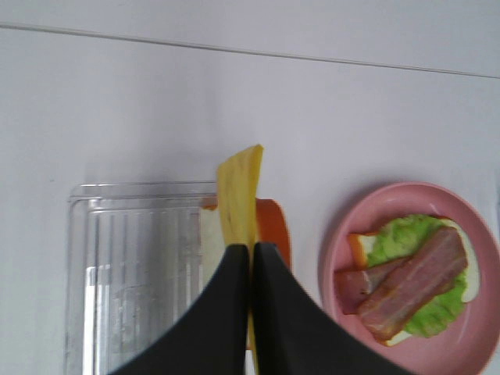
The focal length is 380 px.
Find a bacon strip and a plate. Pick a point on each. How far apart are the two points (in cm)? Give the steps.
Bacon strip: pixel (420, 279), depth ≈ 37.6 cm
Plate: pixel (461, 351), depth ≈ 40.3 cm
Gap in the image plane ≈ 9.8 cm
Depth gap = 40.3 - 37.6 = 2.7 cm
Total distance = √(gap in the image plane² + depth gap²) = √(9.8² + 2.7²) = 10.2 cm
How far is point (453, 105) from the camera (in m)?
0.474
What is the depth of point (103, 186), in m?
0.344
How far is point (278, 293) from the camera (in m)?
0.087
